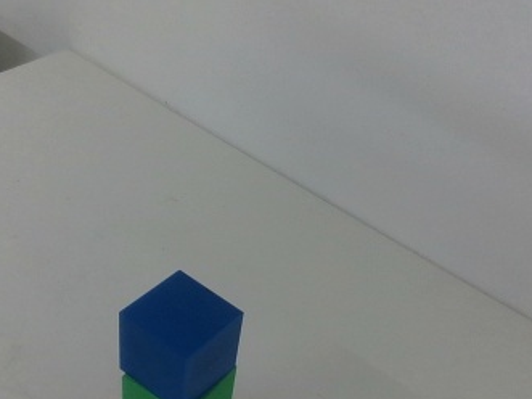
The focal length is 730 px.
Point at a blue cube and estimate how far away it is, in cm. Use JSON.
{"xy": [179, 322], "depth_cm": 40.7}
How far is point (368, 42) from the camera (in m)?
0.628
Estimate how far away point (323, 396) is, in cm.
56.7
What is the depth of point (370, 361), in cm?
59.9
